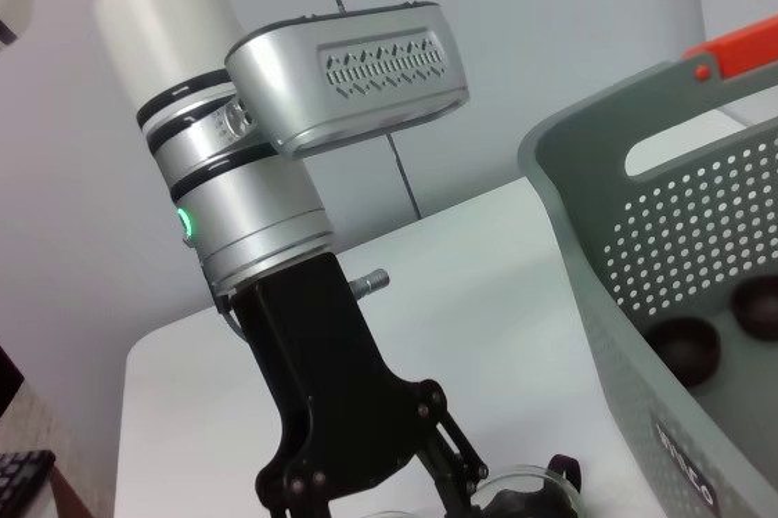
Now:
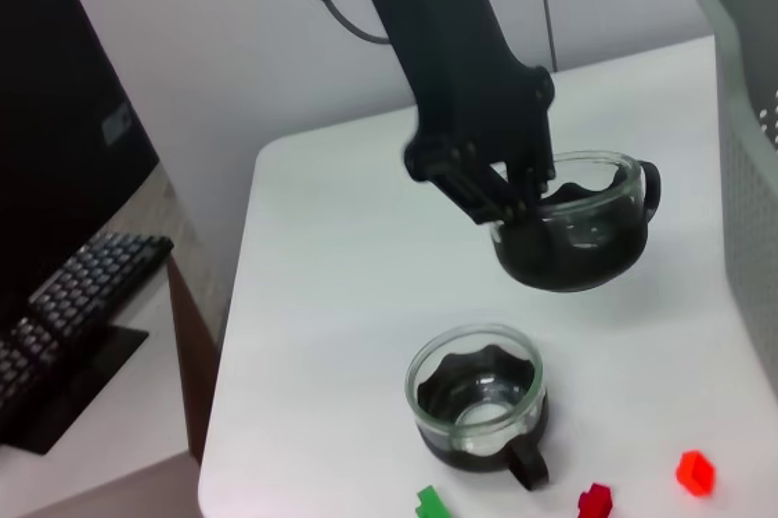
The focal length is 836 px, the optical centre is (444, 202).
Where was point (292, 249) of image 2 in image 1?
[175, 456]
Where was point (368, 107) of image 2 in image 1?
hidden
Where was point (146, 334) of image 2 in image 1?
out of view
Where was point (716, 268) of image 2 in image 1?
[597, 401]
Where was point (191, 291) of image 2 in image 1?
[83, 501]
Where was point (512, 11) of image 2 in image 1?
[369, 170]
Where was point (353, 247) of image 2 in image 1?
[239, 442]
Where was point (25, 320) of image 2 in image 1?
out of view
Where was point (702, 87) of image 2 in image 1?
hidden
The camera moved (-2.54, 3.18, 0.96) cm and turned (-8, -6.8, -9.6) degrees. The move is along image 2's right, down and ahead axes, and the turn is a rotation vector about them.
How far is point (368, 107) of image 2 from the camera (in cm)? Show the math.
Match in image 1: hidden, so can't triangulate
Estimated depth ≈ 81.8 cm
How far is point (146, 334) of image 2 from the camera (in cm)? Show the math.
Match in image 1: out of view, so can't triangulate
Estimated depth ≈ 91.9 cm
